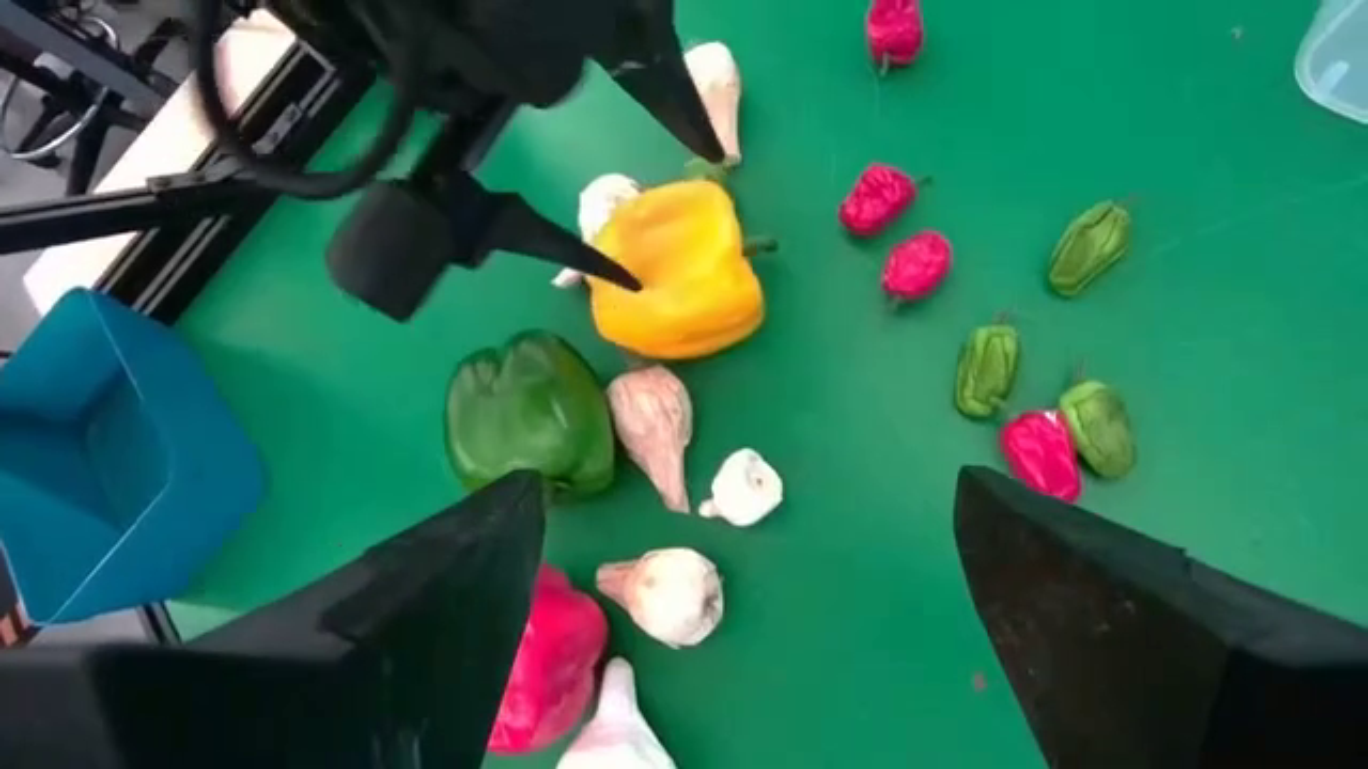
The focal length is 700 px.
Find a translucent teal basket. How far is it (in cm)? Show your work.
Position in the image: (131, 462)
Opposite edges: (79, 292), (154, 601)
Size in pixels = √((154 - 79)² + (601 - 292)²) = 318 px
True size ≈ 20.5 cm
Distance = focal length × true size / size in pixels = 700 × 20.5 / 318 = 45.1 cm
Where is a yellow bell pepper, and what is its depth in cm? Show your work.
Position in the image: (667, 236)
Opposite edges: (640, 194), (695, 356)
Size in pixels = √((695 - 640)² + (356 - 194)²) = 171 px
True size ≈ 7.6 cm
Distance = focal length × true size / size in pixels = 700 × 7.6 / 171 = 31.1 cm
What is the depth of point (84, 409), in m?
0.490
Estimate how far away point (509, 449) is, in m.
0.298
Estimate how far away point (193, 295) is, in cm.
50.1
